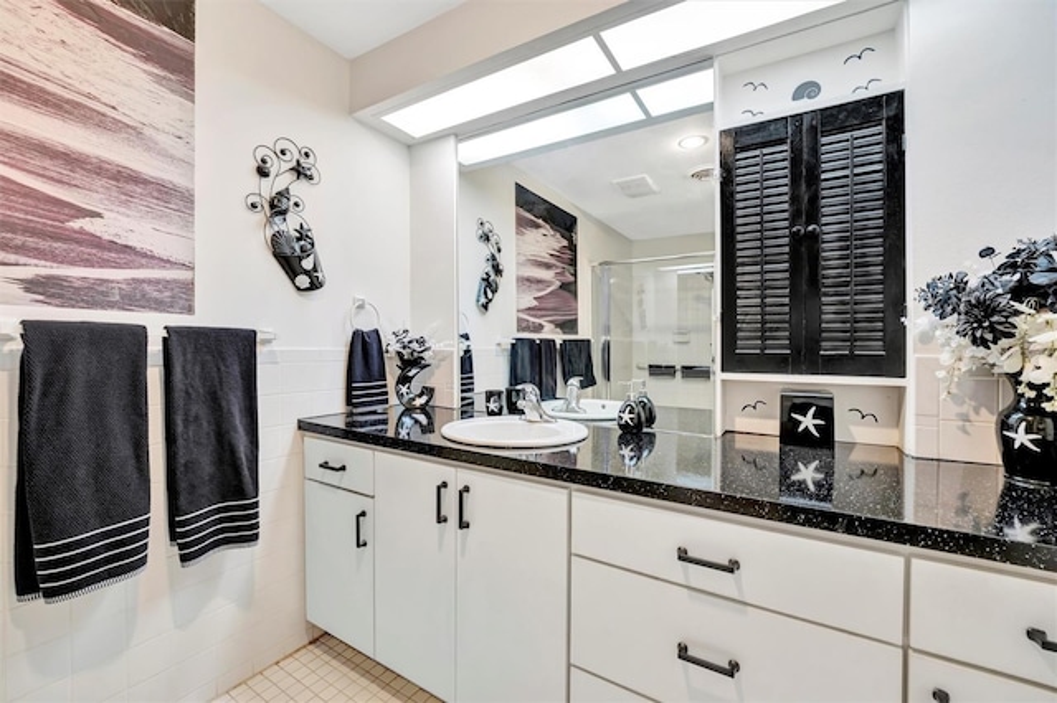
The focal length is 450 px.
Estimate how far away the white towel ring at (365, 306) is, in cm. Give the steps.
Edges: (362, 297), (362, 329)
Actual span ≈ 13.5 cm
Apparent span = 329 − 297 = 32 px
Depth = focal length × actual span / apparent span = 450 × 13.5 / 32 = 189.8 cm
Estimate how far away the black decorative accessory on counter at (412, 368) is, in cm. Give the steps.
Edges: (405, 329), (421, 409)
Actual span ≈ 36.6 cm
Apparent span = √((421 − 405)² + (409 − 329)²) = 82 px
Depth = focal length × actual span / apparent span = 450 × 36.6 / 82 = 200.9 cm
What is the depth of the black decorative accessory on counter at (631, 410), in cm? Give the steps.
Edges: (639, 381), (629, 433)
Actual span ≈ 18.0 cm
Apparent span = √((639 − 629)² + (433 − 381)²) = 53 px
Depth = focal length × actual span / apparent span = 450 × 18.0 / 53 = 152.8 cm
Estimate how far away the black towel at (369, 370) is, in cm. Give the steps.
Edges: (364, 329), (364, 413)
Actual span ≈ 36.1 cm
Apparent span = 413 − 329 = 84 px
Depth = focal length × actual span / apparent span = 450 × 36.1 / 84 = 193.4 cm
